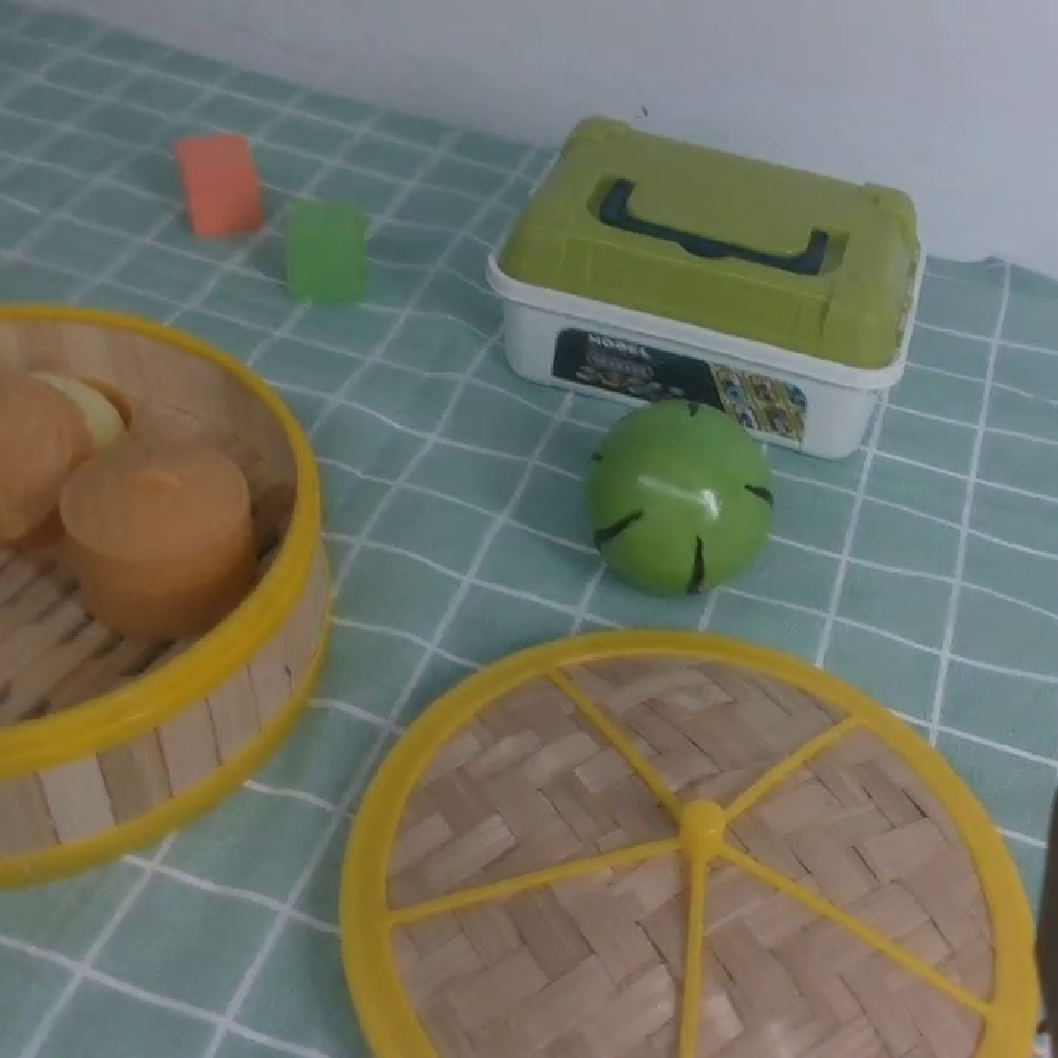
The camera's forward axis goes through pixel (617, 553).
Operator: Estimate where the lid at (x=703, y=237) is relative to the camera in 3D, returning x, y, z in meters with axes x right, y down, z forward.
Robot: 0.039, -0.144, 0.608
